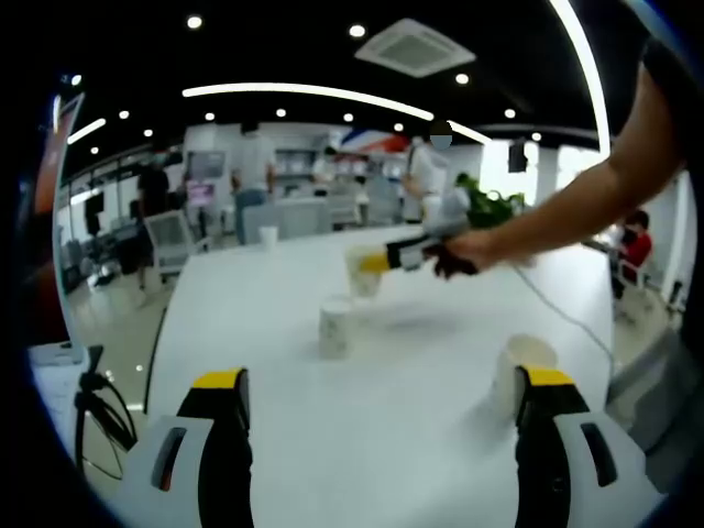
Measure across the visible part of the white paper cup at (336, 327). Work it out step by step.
Actual span ≈ 5.2 cm
Edge pixels: (319, 327), (353, 327)
Span in the image = 353 - 319 = 34 px
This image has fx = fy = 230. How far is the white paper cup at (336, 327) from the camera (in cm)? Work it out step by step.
Depth = focal length · actual span / span in the image = 230 · 5.2 / 34 = 35.2 cm
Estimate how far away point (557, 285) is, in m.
0.641
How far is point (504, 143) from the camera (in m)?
4.744
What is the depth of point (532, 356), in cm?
21.1
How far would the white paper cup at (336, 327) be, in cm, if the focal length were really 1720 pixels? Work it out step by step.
Depth = focal length · actual span / span in the image = 1720 · 5.2 / 34 = 263.1 cm
